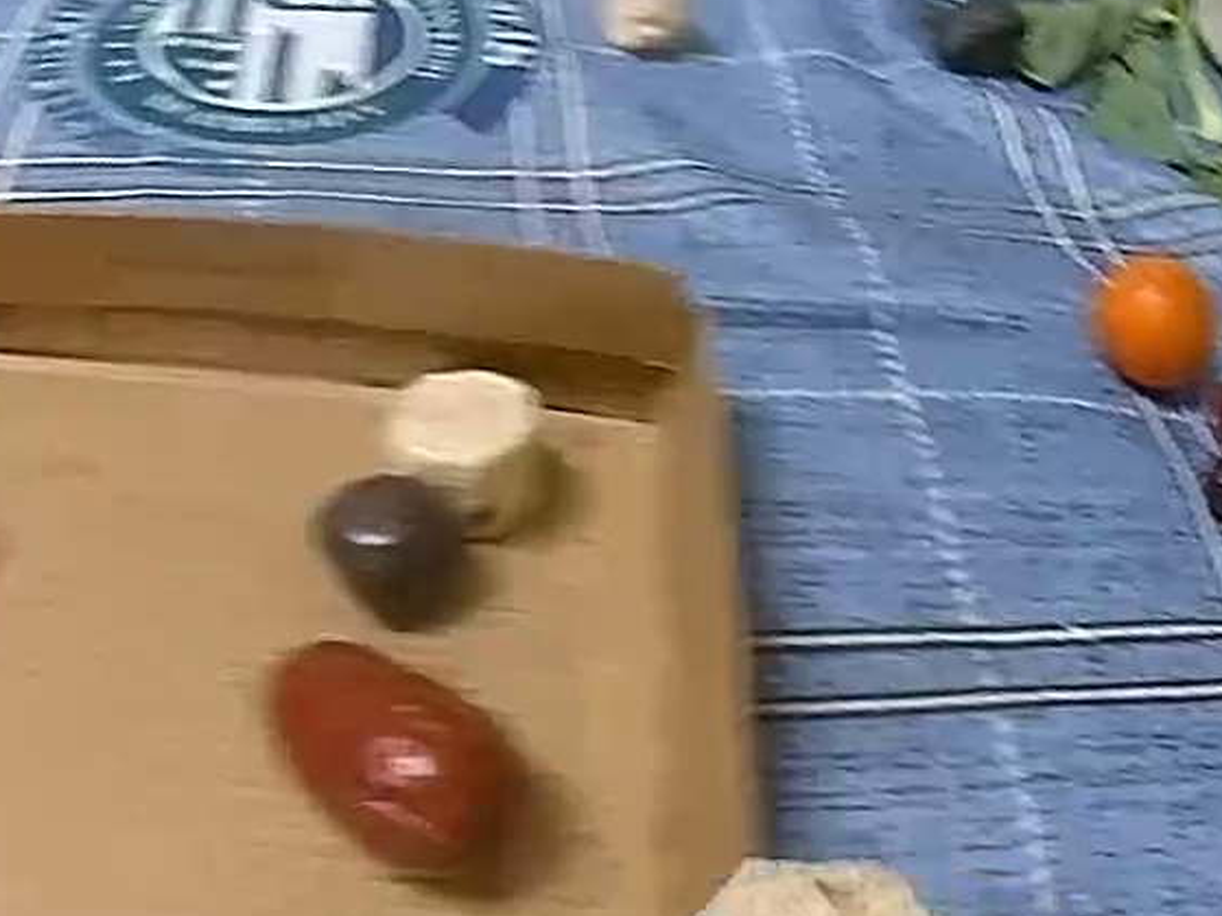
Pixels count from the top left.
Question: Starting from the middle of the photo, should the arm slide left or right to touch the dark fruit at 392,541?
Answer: Left

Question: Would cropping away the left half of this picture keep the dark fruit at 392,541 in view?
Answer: No

